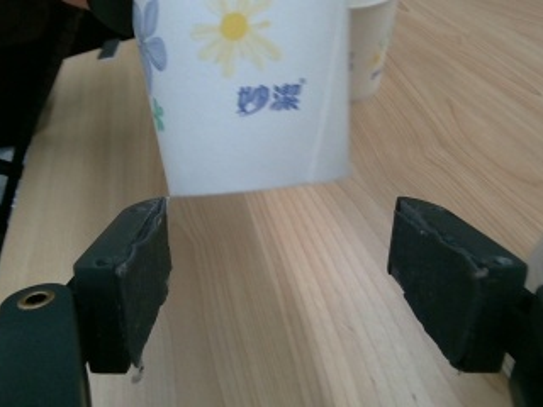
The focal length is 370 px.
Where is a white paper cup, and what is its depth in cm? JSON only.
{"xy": [245, 56], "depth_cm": 8.5}
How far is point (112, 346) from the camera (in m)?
0.069
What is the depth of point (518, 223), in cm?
20.6
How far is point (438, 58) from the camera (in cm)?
32.3
